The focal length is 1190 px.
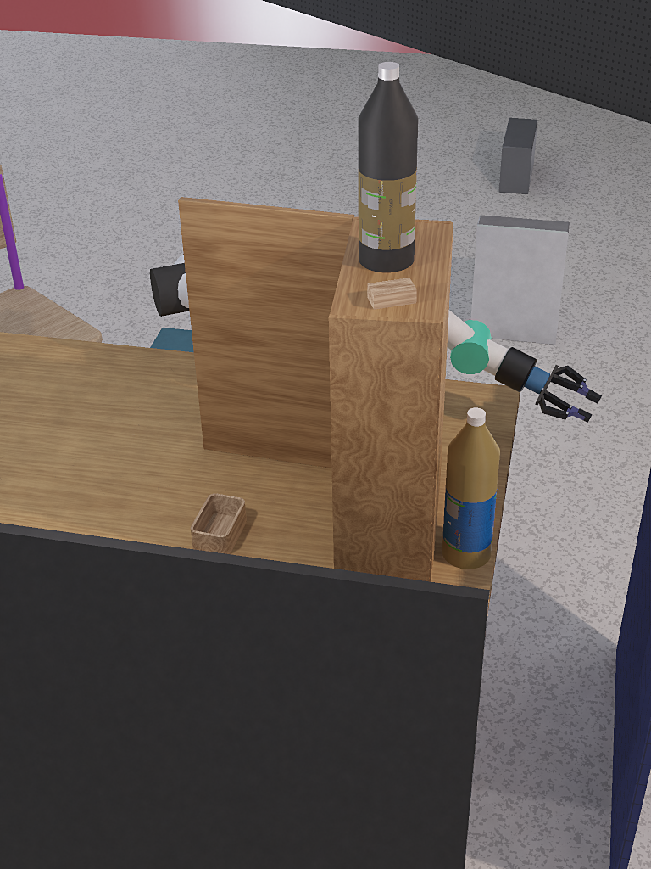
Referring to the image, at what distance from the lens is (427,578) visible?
2.036 m

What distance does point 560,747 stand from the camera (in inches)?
107.81

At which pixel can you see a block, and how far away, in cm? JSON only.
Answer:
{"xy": [392, 293], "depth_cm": 175.1}

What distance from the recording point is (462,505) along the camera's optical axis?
6.633ft

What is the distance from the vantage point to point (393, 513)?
6.423ft

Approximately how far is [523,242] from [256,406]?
1.844 metres

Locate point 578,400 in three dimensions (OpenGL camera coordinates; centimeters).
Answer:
(81.3, 11.0, -381.6)

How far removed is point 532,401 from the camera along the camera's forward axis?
3.814 meters

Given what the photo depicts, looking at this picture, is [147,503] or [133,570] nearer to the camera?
[133,570]

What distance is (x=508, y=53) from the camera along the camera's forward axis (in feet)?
19.551

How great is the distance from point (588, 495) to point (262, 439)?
4.685ft

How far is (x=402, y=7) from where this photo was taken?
633.1 centimetres

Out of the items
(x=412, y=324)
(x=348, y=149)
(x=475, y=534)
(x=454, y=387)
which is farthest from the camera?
(x=348, y=149)

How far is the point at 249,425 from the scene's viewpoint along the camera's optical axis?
232.4cm

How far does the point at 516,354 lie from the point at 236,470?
59.2 cm

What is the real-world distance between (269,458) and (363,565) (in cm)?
40.9

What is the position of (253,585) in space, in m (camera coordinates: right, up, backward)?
(-0.106, -0.221, -1.742)
